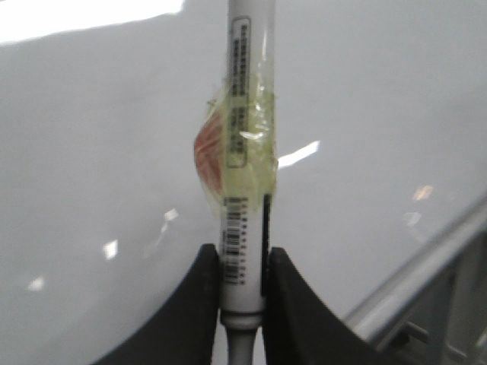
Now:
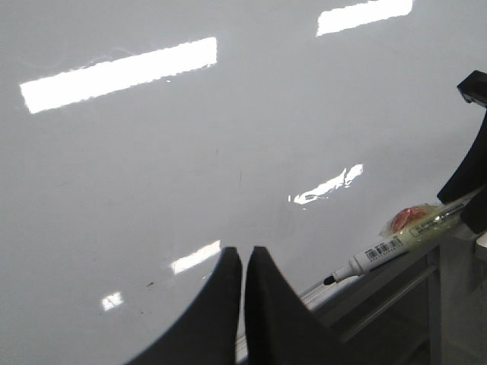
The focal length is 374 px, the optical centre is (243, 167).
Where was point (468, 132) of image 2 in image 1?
out of view
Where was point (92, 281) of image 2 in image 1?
out of view
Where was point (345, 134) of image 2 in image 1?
[380, 72]
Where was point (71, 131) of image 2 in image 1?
out of view
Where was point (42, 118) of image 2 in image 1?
out of view
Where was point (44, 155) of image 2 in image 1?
out of view
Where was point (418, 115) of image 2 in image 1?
[471, 61]
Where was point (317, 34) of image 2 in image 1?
out of view
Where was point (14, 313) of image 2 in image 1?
out of view
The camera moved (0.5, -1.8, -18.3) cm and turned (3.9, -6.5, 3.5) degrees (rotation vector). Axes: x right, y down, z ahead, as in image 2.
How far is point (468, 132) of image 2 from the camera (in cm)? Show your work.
Same point in image 1: out of view, so can't triangulate
Estimated depth ≈ 53.5 cm
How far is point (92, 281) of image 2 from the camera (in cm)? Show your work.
Same point in image 1: out of view, so can't triangulate
Estimated depth ≈ 29.8 cm
